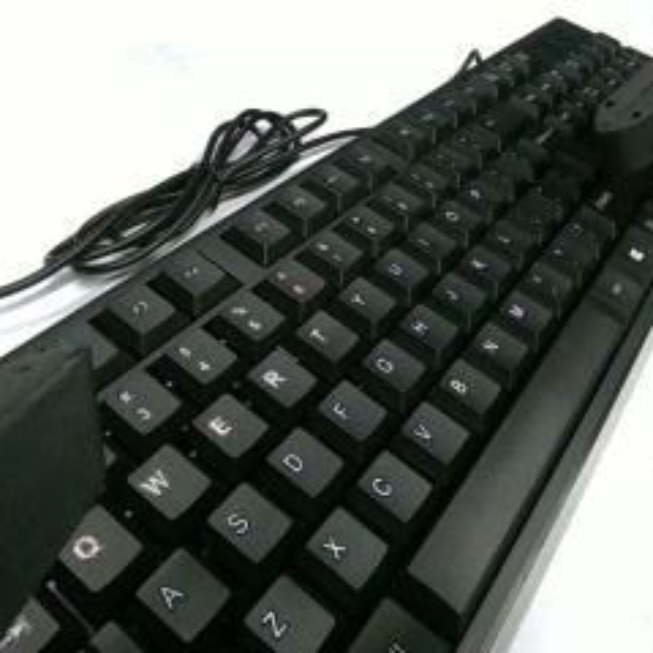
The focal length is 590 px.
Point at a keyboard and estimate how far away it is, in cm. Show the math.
Position in the image: (365, 357)
Endpoints: (246, 207), (502, 618)
Size in pixels = √((502 - 246)² + (618 - 207)²) = 484 px
True size ≈ 13.3 cm
Depth = focal length × true size / size in pixels = 590 × 13.3 / 484 = 16.2 cm
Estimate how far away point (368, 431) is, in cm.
14.4
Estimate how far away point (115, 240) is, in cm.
19.4
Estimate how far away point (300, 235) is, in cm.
18.9
